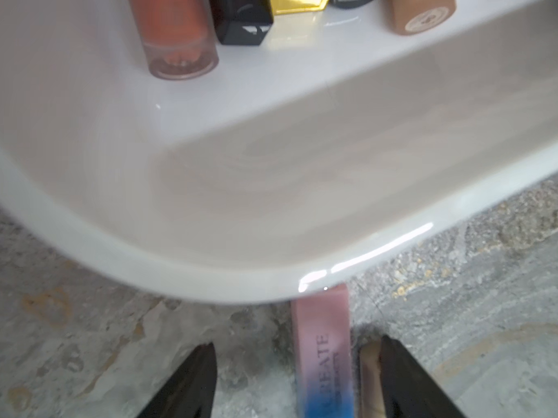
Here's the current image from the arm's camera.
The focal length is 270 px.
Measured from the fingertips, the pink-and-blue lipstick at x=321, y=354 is 0.9 cm away.
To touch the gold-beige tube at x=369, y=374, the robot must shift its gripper 2.9 cm right, 2.1 cm down and 0.6 cm forward.
